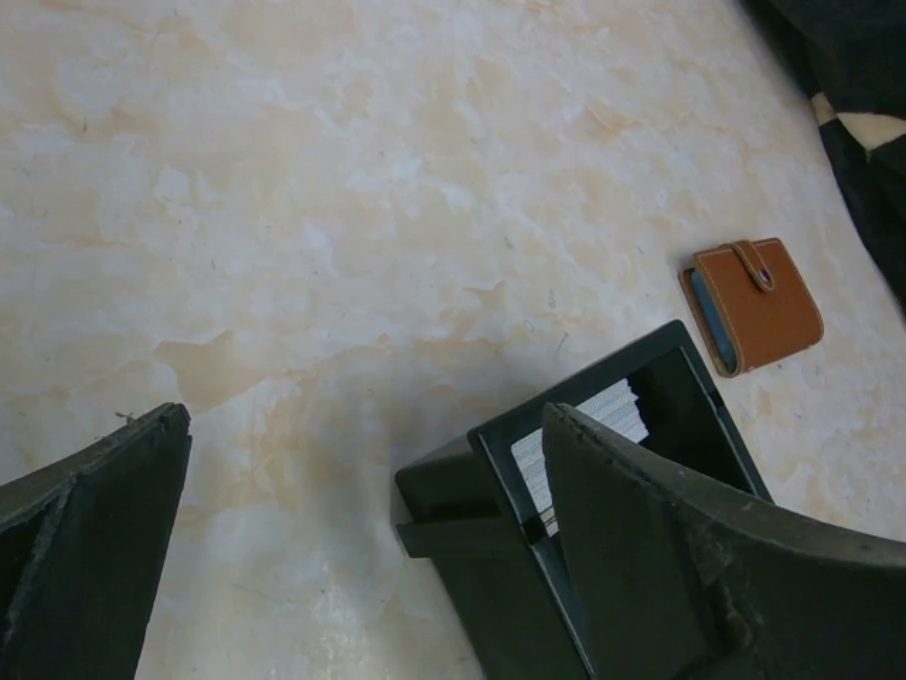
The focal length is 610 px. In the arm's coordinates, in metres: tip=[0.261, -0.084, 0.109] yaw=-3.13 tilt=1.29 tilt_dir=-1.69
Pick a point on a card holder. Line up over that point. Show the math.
Card holder: at (752, 303)
Where the gripper would land: (256, 481)
Gap right in the picture ≈ 0.304 m
Gap up in the picture ≈ 0.129 m
Picture right, in the arm's axes = (cos(yaw), sin(yaw)) = (cos(-3.13), sin(-3.13)) = (-1.000, -0.012)
Picture up, in the arm's axes = (-sin(yaw), cos(yaw)) = (0.012, -1.000)
Move = gap right × picture right + gap up × picture up = 0.304 × (-1.000, -0.012) + 0.129 × (0.012, -1.000) = (-0.302, -0.133) m
Target = tip + move = (0.261, -0.084) + (-0.302, -0.133) = (-0.041, -0.217) m
Distance to move = √((-0.302)² + (-0.133)²) = 0.330 m
Lined up to begin with (within 0.02 m)? 0.330 ≥ 0.02, so no
